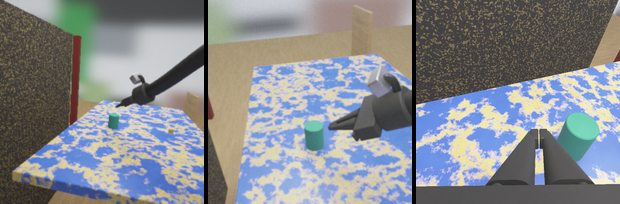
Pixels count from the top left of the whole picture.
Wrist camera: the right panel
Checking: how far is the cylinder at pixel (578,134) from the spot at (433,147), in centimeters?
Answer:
It comes to 21.8 cm.
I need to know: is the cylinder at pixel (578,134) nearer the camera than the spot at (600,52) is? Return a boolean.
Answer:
true
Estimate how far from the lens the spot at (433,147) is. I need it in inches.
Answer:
Close to 10.7 in.
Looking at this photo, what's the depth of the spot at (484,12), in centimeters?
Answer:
57.3 cm.
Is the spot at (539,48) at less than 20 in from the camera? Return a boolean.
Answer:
false
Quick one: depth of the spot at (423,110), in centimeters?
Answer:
Roughly 32.4 cm.
